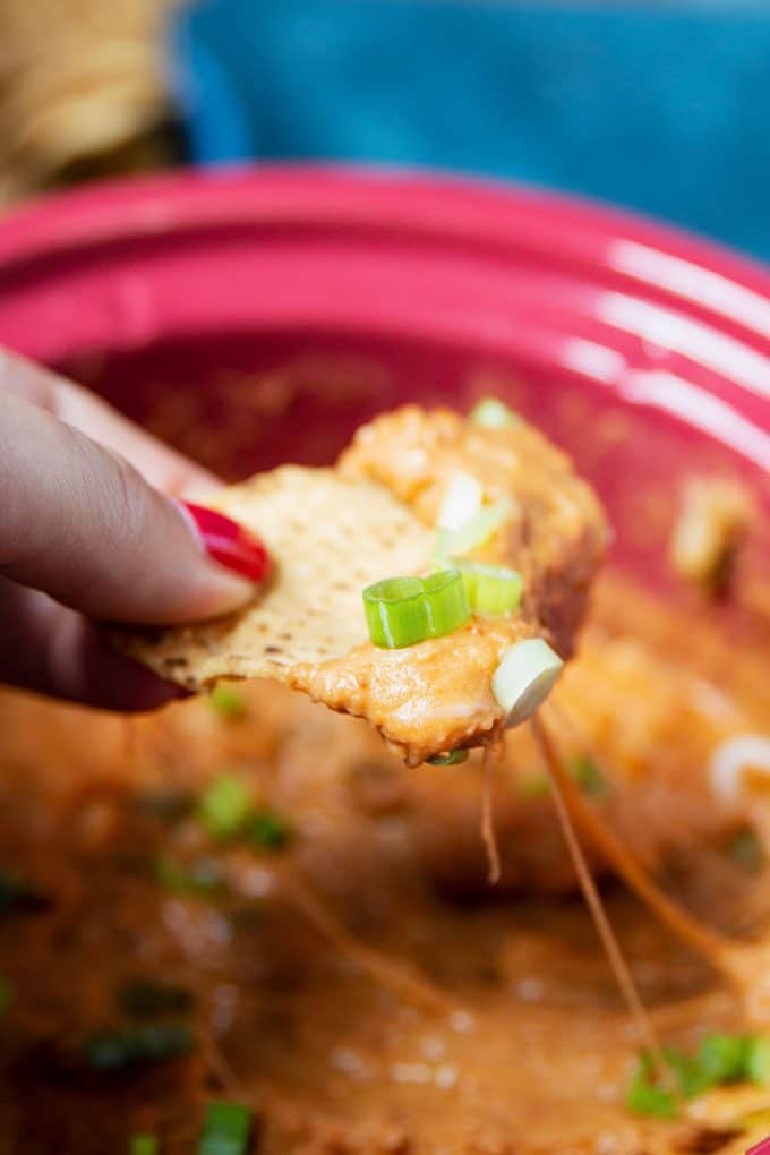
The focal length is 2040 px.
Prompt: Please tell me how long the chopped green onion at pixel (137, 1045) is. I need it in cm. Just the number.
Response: 1.5

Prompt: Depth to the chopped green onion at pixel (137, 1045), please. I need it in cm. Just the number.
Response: 27.8

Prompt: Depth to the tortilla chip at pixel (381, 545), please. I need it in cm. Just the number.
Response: 24.1

